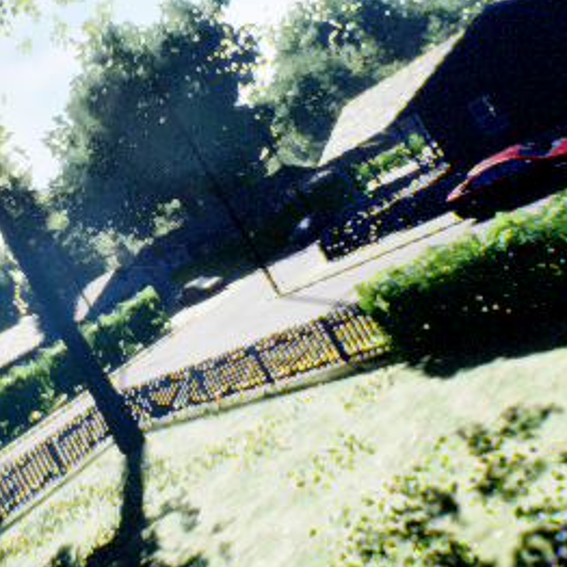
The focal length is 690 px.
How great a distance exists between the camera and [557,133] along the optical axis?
28.1 m

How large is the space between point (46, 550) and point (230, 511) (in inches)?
222

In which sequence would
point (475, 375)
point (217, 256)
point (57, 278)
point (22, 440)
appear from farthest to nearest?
point (57, 278) > point (217, 256) > point (22, 440) > point (475, 375)

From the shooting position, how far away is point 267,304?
33991 millimetres

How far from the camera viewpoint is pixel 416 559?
8.66m

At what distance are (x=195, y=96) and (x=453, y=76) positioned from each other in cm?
4765

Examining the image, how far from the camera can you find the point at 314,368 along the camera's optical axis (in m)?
18.1

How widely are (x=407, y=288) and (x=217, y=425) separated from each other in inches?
256

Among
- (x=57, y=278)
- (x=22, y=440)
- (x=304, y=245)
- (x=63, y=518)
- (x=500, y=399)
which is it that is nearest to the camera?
(x=500, y=399)

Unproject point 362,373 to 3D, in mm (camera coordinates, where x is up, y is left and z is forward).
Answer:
(-1863, -1524, 16213)

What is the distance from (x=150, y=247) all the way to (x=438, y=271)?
62.3m

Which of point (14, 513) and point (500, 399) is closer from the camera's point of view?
point (500, 399)

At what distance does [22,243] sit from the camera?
19.3m

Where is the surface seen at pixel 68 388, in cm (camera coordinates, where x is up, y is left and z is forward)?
(-616, 1286, 4018)

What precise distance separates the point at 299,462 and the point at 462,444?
3.34 metres

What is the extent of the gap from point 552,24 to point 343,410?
2139cm

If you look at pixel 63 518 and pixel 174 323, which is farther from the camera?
pixel 174 323

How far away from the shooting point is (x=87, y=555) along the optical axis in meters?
13.7

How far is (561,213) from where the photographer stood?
41.9ft

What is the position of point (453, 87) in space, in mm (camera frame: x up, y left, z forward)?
(8769, -7150, 31892)

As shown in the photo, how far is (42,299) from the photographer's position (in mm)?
19515

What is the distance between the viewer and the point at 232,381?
64.5 feet

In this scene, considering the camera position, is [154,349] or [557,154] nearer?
[557,154]
